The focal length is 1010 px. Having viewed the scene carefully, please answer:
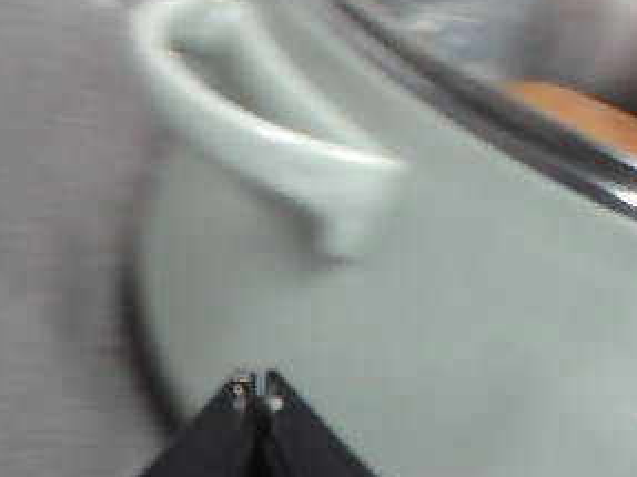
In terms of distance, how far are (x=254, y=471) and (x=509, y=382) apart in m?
0.098

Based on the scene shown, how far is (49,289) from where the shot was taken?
32.1 centimetres

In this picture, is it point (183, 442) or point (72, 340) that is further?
point (72, 340)

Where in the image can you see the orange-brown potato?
(622, 134)

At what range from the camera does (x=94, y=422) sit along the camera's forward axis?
0.932ft

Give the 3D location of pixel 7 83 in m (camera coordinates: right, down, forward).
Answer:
(-0.130, -0.065, 0.414)

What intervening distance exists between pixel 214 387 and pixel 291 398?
0.427 feet

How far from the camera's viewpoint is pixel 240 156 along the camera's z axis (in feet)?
0.630

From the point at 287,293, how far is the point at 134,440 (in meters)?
0.089

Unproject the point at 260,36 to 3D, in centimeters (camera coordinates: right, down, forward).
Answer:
(-1.3, -4.5, 22.0)

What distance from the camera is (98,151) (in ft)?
1.295

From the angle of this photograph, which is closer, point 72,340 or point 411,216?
point 411,216

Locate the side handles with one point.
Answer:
(263, 112)

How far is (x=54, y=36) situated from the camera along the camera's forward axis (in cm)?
46.0

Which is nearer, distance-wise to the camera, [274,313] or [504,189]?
[504,189]

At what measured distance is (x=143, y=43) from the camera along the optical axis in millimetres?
206

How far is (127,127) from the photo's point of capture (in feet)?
1.364

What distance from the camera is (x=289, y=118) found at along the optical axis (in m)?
0.207

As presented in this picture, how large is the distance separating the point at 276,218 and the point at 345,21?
4.5cm
